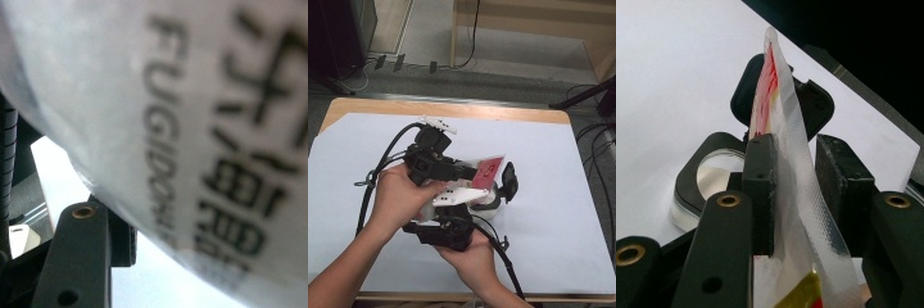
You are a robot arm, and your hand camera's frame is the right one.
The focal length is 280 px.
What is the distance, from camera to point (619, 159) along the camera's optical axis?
0.281m

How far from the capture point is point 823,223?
7.4 centimetres

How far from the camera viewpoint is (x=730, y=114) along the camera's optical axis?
1.173ft

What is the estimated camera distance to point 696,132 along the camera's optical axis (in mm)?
327

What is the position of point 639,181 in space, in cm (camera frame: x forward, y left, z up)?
(27.9, 13.1, -2.8)

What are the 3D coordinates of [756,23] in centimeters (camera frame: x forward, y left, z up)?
(45.2, 2.2, 21.2)

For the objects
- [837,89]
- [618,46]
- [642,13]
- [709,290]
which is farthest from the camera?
[837,89]

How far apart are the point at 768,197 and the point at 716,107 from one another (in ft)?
0.956

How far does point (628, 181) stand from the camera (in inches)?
10.83

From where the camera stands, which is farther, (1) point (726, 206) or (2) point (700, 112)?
(2) point (700, 112)

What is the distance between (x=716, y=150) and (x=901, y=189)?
11.65 inches

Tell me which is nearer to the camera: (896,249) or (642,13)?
(896,249)

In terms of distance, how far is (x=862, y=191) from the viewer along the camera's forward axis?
0.078 meters

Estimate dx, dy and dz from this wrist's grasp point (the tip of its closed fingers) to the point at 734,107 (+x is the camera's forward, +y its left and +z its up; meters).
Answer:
(0.121, 0.038, 0.041)

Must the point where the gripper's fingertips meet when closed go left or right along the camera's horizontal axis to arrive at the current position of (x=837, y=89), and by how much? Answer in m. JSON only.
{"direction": "right", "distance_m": 0.100}

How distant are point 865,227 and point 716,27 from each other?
41.1 cm

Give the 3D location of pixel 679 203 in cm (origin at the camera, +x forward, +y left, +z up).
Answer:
(21.4, 7.0, -3.8)

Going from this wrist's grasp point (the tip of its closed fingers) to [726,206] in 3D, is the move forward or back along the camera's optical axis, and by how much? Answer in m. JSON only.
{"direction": "back", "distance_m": 0.039}

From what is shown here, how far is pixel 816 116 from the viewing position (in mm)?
201

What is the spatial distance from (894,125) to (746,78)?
0.337 m

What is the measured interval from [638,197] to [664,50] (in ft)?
0.654

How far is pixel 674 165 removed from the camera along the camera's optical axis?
0.301m

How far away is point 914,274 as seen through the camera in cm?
5.3

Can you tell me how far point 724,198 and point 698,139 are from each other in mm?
261

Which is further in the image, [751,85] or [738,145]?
[738,145]

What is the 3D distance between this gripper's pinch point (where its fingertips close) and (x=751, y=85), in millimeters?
116

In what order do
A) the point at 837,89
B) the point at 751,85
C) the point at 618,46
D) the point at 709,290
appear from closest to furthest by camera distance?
the point at 709,290
the point at 751,85
the point at 618,46
the point at 837,89
